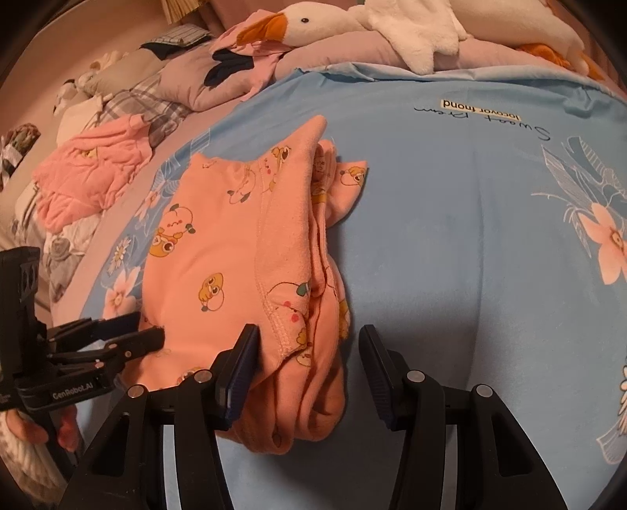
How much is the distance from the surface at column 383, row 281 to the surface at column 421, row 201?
I get 2.7 inches.
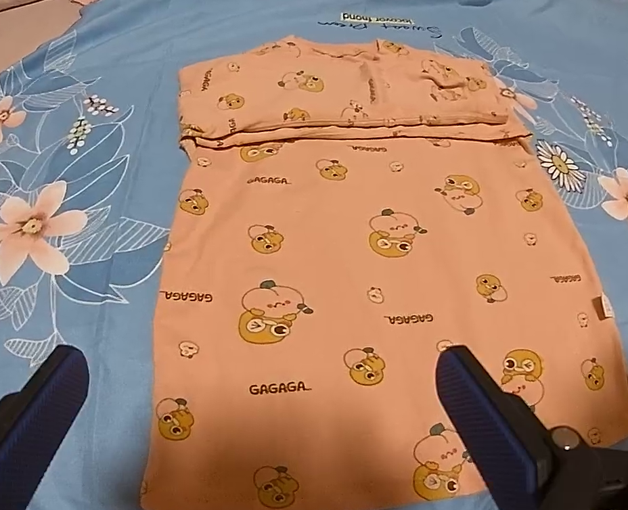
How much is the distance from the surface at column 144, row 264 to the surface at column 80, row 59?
I get 13.3 inches.
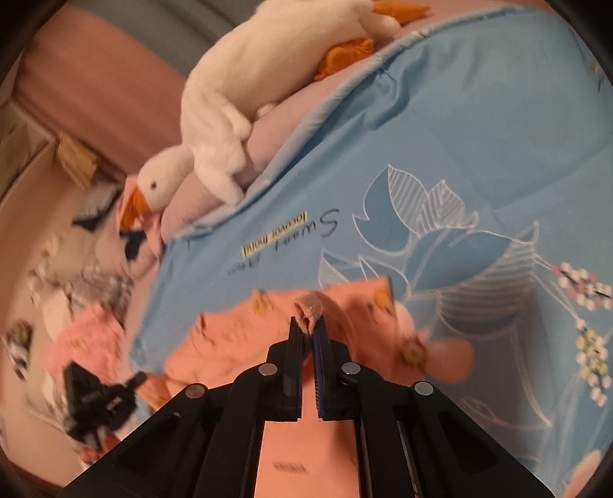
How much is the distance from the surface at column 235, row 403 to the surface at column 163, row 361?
I get 16.0 inches.
